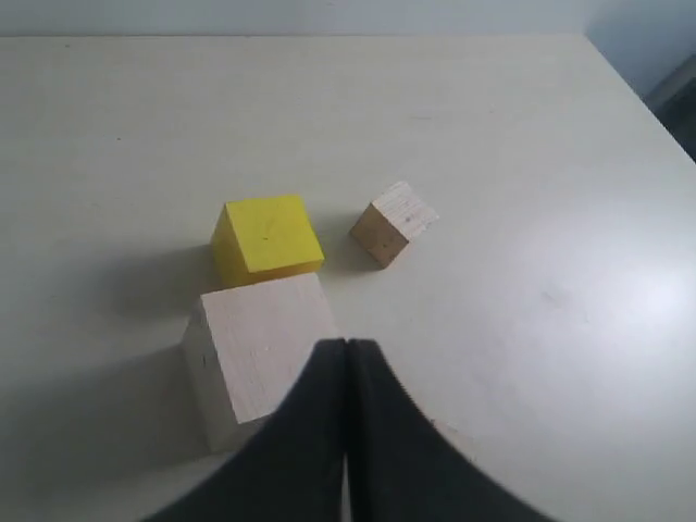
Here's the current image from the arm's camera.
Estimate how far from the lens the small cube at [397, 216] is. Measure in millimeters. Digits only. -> 460
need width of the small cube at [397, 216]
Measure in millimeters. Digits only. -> 46
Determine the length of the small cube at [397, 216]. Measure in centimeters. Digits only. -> 7
